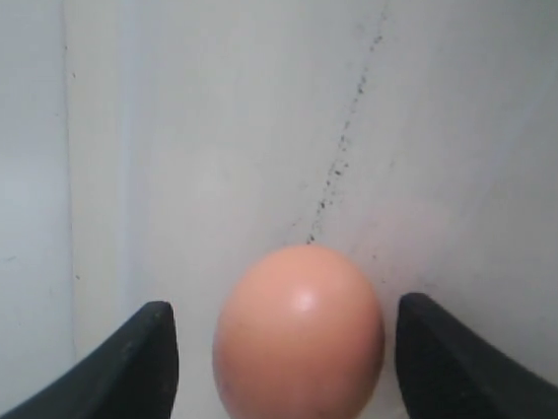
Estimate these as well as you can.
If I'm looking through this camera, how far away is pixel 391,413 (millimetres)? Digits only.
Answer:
139
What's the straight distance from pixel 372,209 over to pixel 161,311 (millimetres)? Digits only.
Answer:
56
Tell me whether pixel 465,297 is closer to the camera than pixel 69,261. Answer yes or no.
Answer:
yes
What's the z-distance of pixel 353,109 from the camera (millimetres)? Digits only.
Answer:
122
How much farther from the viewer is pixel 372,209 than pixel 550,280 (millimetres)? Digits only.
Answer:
29
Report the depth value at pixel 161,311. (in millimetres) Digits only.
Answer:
109
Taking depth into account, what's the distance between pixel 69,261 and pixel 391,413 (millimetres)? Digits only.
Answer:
275
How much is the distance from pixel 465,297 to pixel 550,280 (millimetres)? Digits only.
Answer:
20
